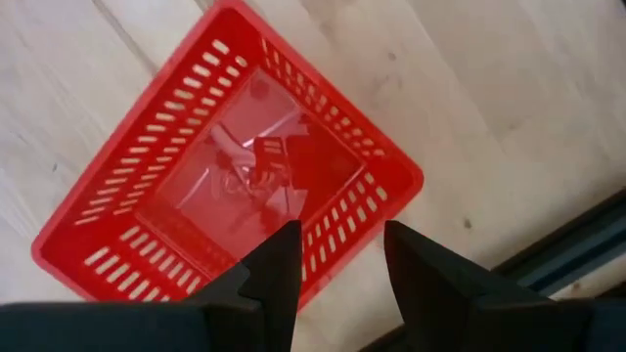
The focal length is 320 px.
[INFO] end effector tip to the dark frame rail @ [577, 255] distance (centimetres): 17
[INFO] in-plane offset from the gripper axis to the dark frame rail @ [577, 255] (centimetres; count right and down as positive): (14, 5)
